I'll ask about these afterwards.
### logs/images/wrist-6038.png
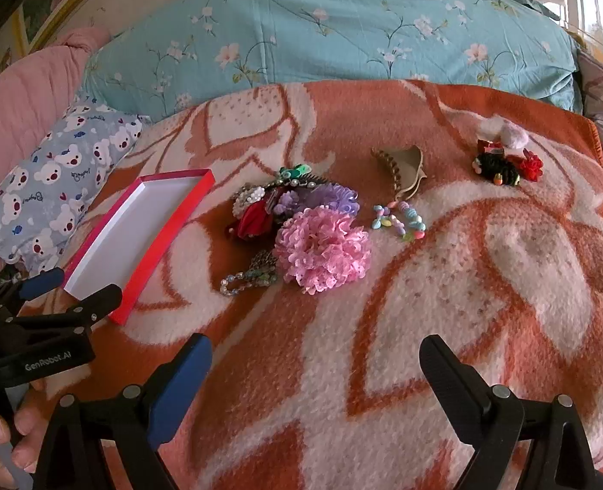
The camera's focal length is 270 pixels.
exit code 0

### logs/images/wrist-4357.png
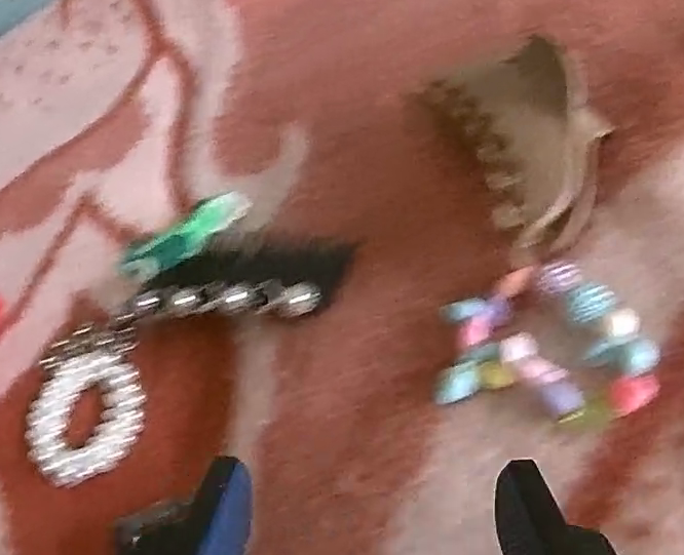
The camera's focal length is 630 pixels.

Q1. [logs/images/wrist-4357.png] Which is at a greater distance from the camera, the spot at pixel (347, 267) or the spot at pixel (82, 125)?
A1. spot at pixel (82, 125)

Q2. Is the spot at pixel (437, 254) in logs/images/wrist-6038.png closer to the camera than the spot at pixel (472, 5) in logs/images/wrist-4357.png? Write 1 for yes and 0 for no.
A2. 1

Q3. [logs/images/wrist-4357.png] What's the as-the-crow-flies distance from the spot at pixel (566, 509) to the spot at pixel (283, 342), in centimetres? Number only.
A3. 13.0

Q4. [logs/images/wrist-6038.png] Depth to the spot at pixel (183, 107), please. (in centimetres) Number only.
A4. 59.9

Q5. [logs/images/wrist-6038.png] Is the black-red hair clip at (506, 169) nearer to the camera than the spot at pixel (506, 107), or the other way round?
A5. black-red hair clip at (506, 169)

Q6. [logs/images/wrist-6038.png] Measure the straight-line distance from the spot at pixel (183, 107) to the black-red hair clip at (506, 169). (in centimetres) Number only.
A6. 73.1

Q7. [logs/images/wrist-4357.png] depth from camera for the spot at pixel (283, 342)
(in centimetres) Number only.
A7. 24.4

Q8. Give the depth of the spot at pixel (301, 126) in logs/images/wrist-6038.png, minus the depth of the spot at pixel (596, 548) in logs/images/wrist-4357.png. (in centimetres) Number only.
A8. 41.4

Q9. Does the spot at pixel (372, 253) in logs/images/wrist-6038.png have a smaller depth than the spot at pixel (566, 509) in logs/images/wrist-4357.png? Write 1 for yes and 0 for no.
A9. 0

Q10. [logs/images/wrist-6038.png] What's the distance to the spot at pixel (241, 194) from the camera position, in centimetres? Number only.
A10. 38.4

